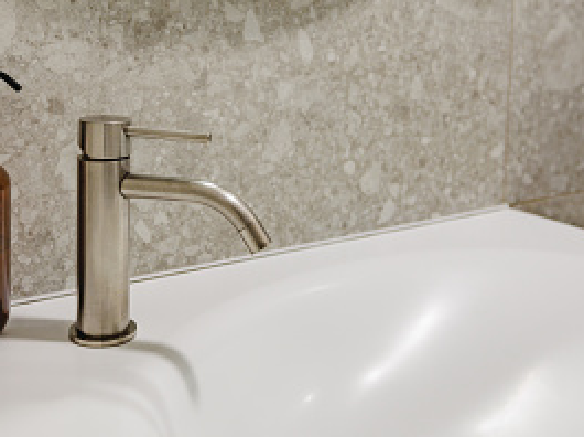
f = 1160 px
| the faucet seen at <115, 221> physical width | 13.3 cm |
